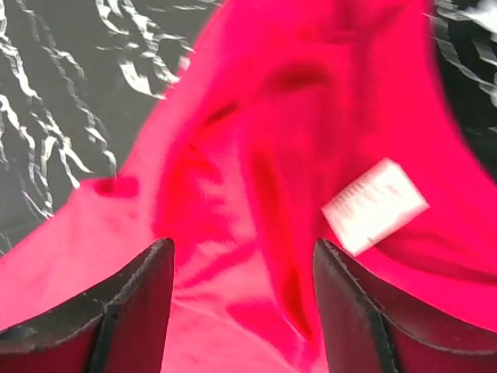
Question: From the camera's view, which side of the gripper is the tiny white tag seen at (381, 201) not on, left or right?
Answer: Left.

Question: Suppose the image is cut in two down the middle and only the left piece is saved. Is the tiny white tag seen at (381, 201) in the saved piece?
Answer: No.

